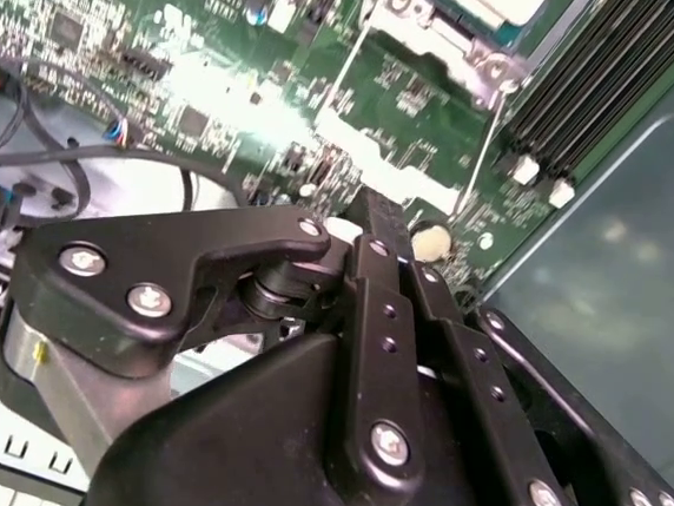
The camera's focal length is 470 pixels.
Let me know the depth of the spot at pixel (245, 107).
Estimated at 20.2 cm.
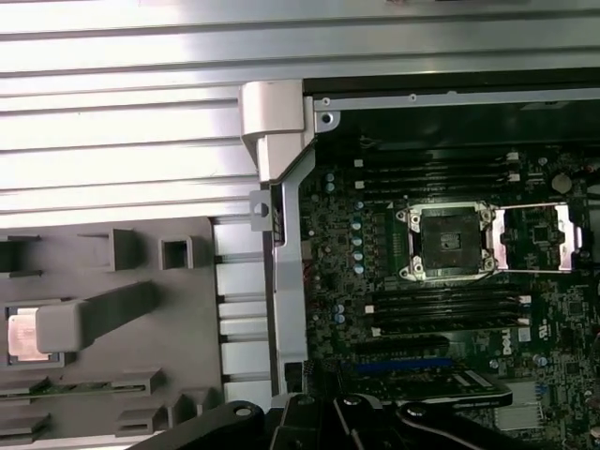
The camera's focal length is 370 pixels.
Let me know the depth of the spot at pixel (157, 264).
Estimated at 36.7 cm.
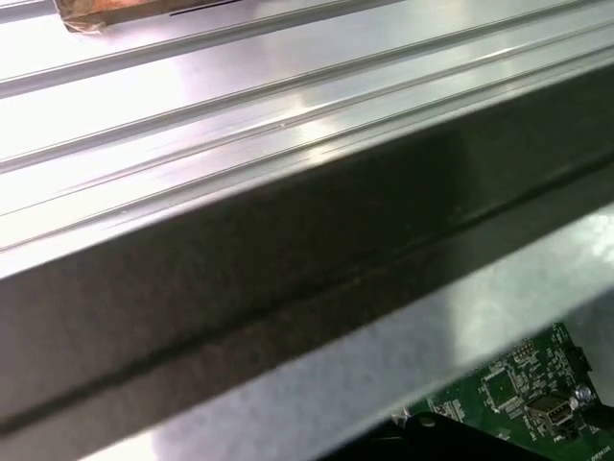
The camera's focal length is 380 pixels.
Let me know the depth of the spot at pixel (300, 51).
Estimated at 22.1 cm.
